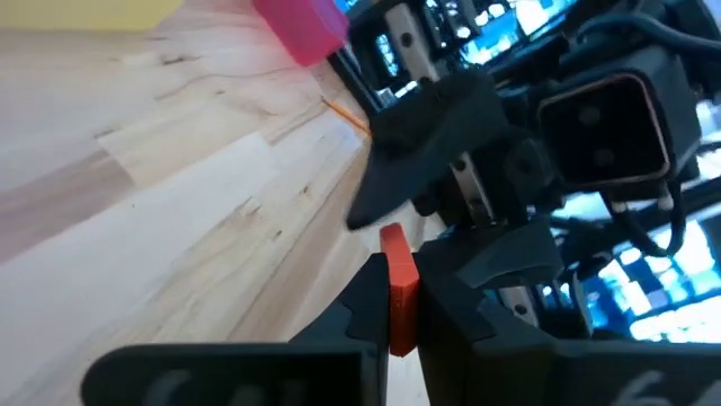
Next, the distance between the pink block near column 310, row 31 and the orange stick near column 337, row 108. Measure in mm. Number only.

111

